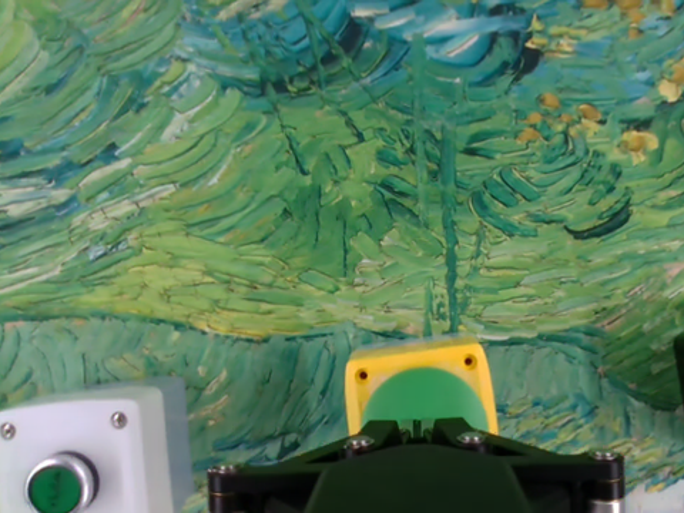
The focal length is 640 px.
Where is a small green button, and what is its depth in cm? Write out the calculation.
Position in the image: (54, 486)
Opposite edges: (29, 489), (81, 489)
Apparent span = 81 − 29 = 52 px
Real span ≈ 2.4 cm
Depth = focal length × real span / apparent span = 640 × 2.4 / 52 = 29.5 cm
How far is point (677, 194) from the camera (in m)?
0.393
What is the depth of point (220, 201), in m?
0.382
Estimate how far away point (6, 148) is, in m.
0.377
